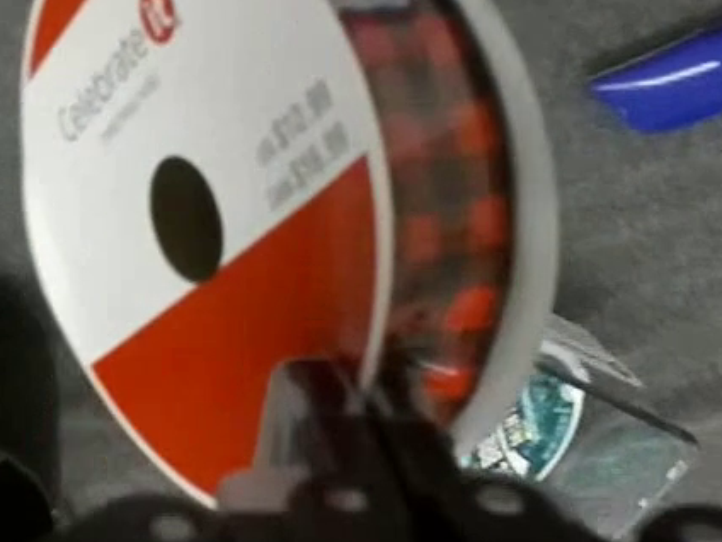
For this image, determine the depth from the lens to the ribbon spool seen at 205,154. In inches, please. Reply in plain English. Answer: Measured from the camera, the ribbon spool seen at 205,154 is 7.3 in away.
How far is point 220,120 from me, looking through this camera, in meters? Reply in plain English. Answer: The z-distance from the camera to point 220,120 is 0.181 m.
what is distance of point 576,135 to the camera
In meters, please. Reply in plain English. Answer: Point 576,135 sits 0.468 m from the camera.
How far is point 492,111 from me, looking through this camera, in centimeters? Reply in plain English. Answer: Point 492,111 has a depth from the camera of 17.1 cm.
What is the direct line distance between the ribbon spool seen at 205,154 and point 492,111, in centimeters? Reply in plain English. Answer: The Euclidean distance from the ribbon spool seen at 205,154 to point 492,111 measures 4.2 cm.
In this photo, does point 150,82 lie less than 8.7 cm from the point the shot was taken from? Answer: no
